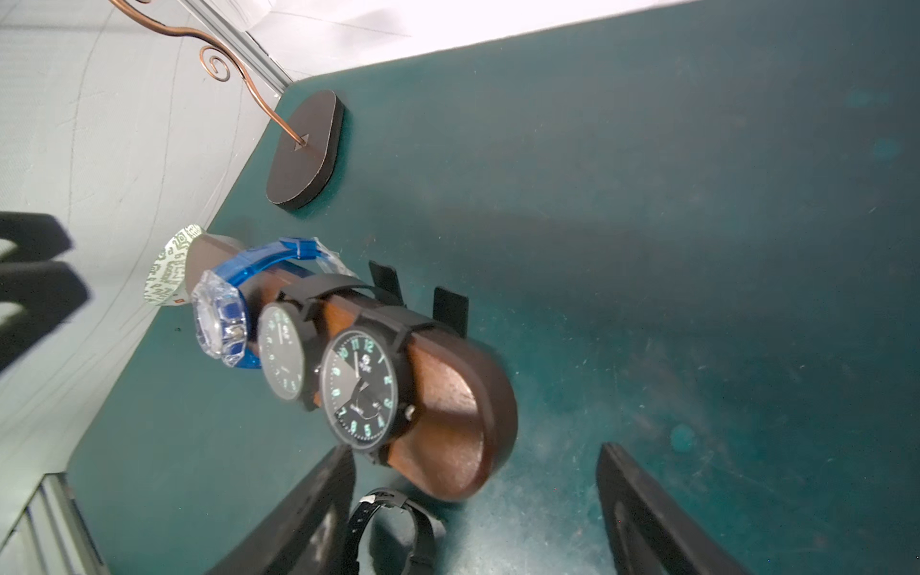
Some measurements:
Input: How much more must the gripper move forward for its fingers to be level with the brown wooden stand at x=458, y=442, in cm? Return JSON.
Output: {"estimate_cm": 0.6}
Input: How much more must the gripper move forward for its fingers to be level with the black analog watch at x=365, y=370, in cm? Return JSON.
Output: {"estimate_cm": 2.3}
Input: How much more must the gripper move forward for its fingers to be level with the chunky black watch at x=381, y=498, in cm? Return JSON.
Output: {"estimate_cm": 8.6}
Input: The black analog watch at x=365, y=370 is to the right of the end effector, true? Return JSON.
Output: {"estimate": false}
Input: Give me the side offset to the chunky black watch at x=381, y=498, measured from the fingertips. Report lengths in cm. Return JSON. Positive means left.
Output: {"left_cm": 6.8}
